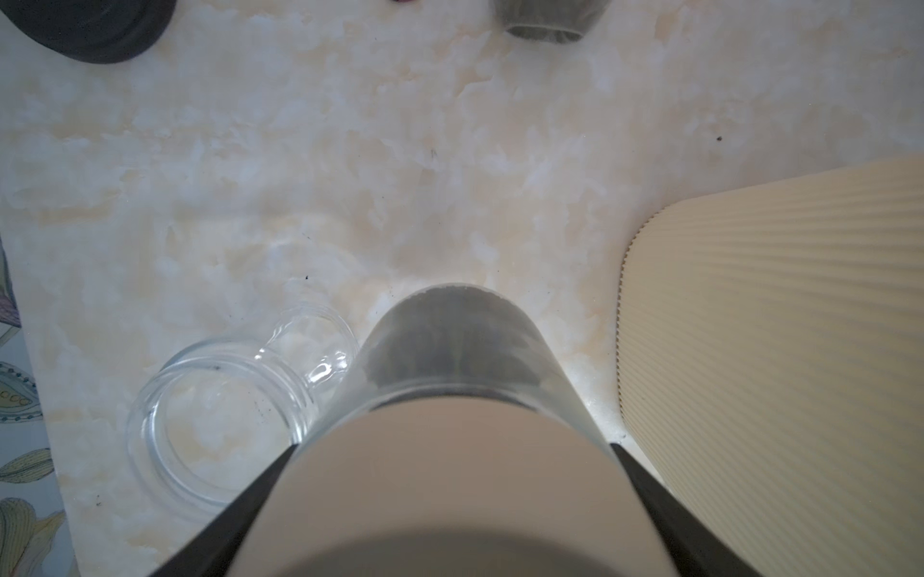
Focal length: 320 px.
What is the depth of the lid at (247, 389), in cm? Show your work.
Actual size ≈ 20.6 cm
Endpoints: (140, 481), (336, 314)
Size in the image = √((336 - 140)² + (481 - 314)²) = 257 px
Depth = focal length · actual size / size in the image = 320 · 20.6 / 257 = 25.6 cm
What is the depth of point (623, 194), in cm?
23.6
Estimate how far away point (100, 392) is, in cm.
24.6
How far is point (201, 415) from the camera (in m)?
0.251
